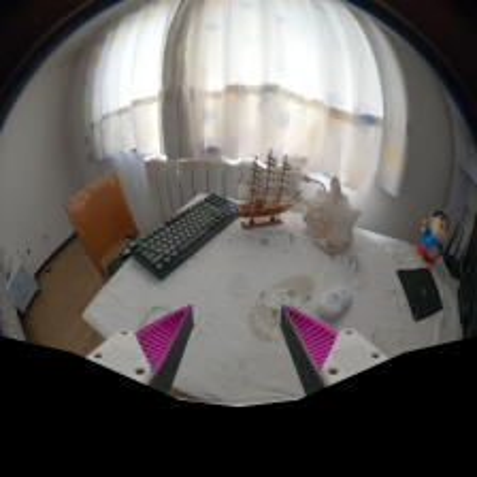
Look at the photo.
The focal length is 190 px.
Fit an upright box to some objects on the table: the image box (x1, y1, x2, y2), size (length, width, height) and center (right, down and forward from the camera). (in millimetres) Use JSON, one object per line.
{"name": "white computer mouse", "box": [317, 285, 351, 319], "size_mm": [99, 59, 22], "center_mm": [214, 142, 352]}

